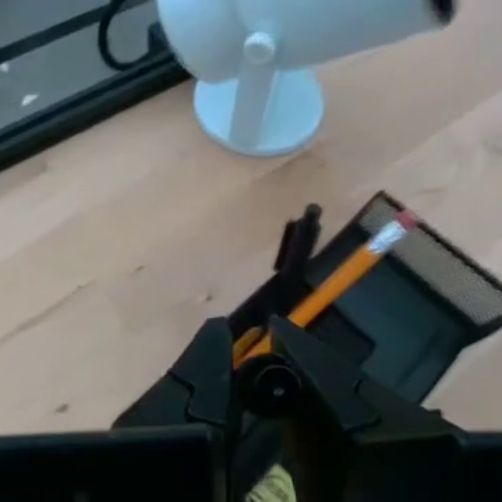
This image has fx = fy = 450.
<question>Which one is closer to the fingertips here, the orange pencil or the white lamp-like cylinder?
(A) the orange pencil
(B) the white lamp-like cylinder</question>
<answer>(A)</answer>
